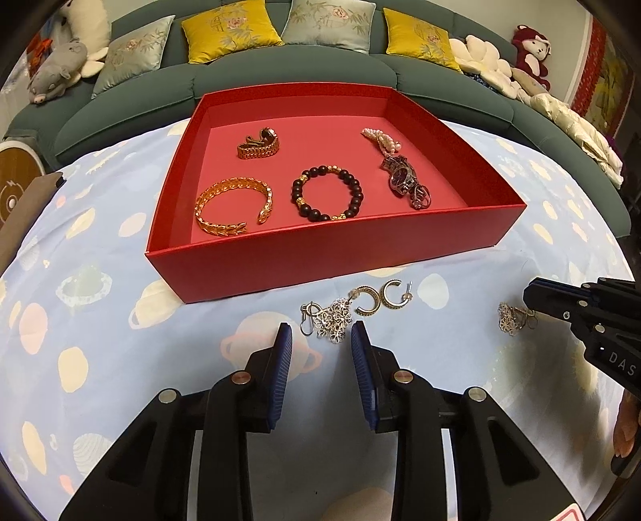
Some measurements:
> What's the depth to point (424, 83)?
676 mm.
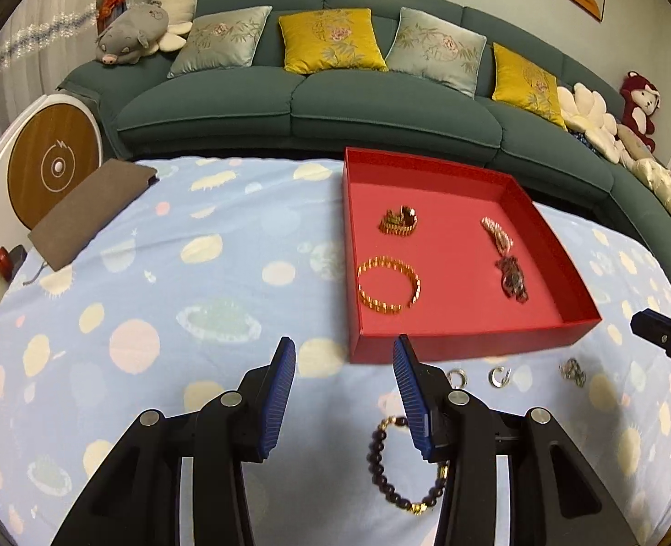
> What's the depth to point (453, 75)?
913 mm.
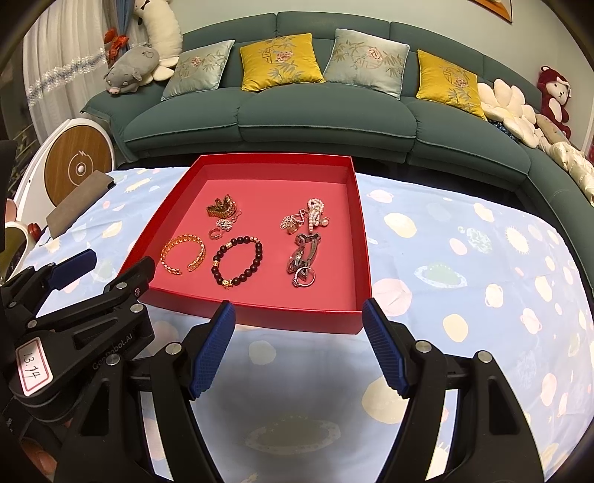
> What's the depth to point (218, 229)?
283 mm.
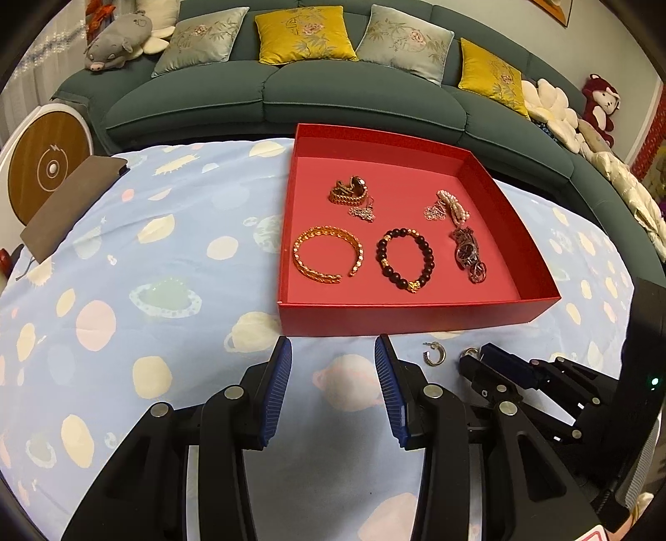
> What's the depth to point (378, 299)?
203 mm.
